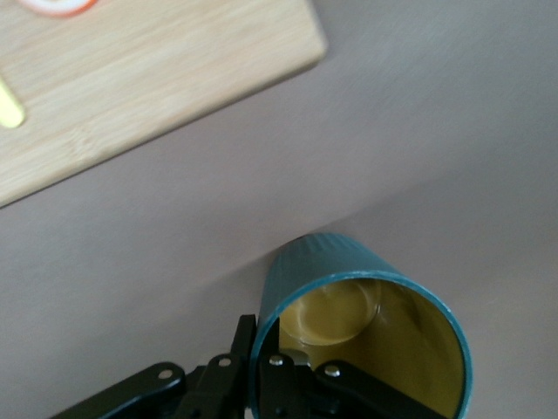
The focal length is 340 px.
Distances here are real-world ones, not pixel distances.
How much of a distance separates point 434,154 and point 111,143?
0.620 ft

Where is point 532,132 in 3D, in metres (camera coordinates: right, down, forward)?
(0.155, -0.048, 0.206)

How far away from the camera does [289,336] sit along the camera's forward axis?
0.679 feet

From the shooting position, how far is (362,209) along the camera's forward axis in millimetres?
211

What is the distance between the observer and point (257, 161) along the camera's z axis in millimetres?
204

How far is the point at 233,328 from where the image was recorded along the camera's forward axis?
22.1 cm

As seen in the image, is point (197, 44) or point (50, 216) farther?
point (50, 216)

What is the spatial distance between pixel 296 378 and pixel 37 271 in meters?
0.190

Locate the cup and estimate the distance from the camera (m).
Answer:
[362, 336], 0.204 m

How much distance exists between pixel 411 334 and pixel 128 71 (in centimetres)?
19.9

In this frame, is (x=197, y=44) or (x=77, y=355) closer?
(x=197, y=44)

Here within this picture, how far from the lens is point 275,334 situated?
140 mm

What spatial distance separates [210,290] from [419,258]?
0.447ft

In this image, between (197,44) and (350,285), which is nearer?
(197,44)

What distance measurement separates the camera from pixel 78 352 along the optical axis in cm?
22.1

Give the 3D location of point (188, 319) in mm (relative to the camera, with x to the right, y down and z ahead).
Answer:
(-60, 70, 219)

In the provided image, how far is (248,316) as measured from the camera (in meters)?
0.157

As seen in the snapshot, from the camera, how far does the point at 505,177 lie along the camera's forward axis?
21.0 cm
